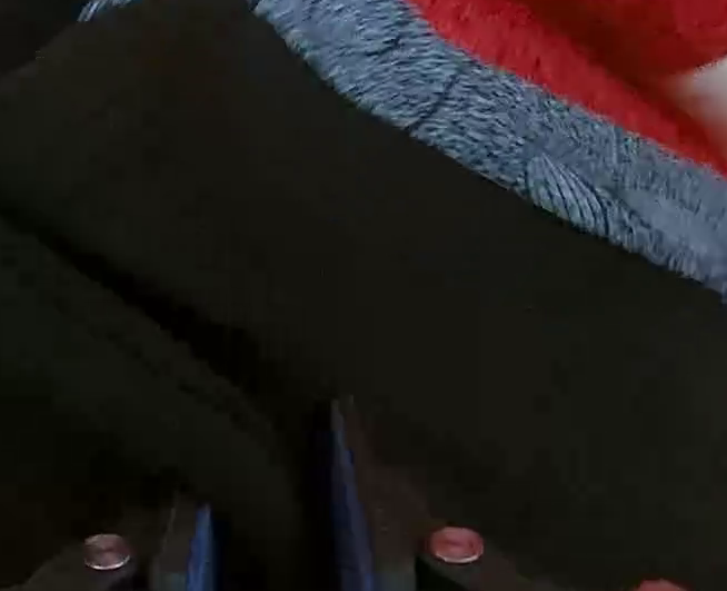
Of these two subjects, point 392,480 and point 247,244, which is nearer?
point 392,480

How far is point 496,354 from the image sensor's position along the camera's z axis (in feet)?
0.517

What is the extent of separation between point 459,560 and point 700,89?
0.241 metres

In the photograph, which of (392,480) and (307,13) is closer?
(392,480)

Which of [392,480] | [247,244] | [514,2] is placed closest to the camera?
[392,480]

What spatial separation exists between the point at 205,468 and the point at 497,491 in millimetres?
71

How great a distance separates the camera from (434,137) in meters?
0.172

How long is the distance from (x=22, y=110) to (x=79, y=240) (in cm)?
2.9

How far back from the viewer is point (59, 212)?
0.387 ft

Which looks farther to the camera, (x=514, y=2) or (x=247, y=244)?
(x=514, y=2)

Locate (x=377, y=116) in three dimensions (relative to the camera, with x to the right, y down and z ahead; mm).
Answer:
(4, -45, 169)

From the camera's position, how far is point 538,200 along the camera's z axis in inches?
6.95

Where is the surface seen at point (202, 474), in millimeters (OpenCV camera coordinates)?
(-25, 29, 105)

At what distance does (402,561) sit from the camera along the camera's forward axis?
0.089 metres

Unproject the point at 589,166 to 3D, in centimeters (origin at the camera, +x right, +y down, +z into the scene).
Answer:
(6.3, -3.4, 17.9)

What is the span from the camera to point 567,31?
0.831ft

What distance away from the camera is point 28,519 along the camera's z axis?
108 millimetres

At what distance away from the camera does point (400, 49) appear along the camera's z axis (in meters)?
0.168

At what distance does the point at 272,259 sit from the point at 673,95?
208 mm

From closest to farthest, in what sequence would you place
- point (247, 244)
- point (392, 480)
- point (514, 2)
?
point (392, 480)
point (247, 244)
point (514, 2)

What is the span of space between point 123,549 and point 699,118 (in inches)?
10.95

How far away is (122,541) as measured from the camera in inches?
3.35

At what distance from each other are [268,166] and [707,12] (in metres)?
0.188
